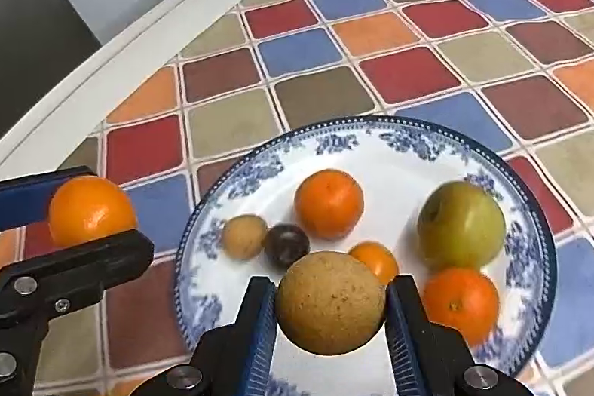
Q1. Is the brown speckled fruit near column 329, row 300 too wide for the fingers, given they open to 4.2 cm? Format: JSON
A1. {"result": false}

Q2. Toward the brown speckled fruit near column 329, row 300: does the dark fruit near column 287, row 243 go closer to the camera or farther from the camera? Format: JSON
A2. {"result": "closer"}

